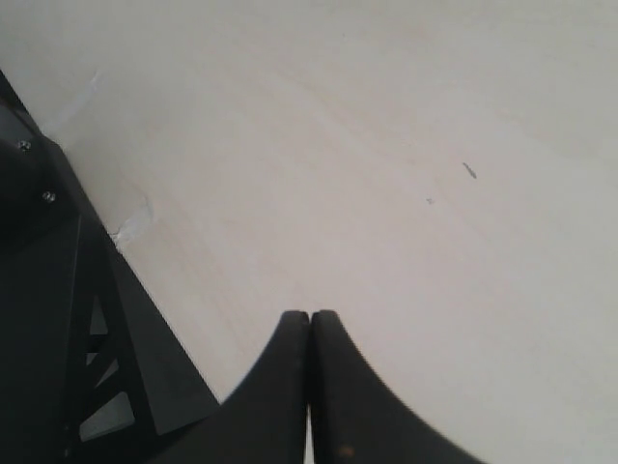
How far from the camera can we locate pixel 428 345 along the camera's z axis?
27.4 centimetres

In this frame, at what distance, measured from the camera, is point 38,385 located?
1.234ft

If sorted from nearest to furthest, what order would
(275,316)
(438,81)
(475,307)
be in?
(475,307) < (275,316) < (438,81)

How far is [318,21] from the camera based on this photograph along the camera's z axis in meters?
0.41

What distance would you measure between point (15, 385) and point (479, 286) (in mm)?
352

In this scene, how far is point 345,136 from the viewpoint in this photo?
1.157 feet

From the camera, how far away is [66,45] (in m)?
0.52

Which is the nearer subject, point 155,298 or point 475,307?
point 475,307

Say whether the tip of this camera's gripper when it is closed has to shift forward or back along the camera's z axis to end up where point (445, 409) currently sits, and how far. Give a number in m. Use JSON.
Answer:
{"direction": "forward", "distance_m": 0.138}

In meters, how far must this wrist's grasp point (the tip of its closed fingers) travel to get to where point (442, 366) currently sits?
0.17

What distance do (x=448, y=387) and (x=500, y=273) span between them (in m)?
0.07

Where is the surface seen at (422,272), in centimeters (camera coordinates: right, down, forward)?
(7.1, 3.6, 29.2)

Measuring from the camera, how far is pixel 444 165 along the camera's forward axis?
0.32m

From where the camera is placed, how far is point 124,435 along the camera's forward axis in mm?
457

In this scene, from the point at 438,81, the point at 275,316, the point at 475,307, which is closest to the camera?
the point at 475,307

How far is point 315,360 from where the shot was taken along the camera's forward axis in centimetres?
9.6

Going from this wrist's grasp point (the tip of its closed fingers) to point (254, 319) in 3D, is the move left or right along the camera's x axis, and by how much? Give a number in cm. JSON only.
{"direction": "left", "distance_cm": 3.7}

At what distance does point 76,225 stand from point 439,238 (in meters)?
0.27

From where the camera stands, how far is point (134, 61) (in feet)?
1.54

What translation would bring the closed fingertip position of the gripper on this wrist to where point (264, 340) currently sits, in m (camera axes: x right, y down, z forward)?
(-0.029, 0.048, 0.187)

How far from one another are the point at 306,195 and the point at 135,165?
16.4 cm

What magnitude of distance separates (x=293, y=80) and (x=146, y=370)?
0.30 meters

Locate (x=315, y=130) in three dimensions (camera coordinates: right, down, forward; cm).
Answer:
(0.6, -6.3, 36.4)

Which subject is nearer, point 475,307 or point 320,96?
point 475,307

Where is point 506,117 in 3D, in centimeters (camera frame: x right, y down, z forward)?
(13.2, -6.3, 31.8)

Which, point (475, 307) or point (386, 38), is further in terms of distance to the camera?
point (386, 38)

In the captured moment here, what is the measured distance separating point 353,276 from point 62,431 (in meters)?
0.28
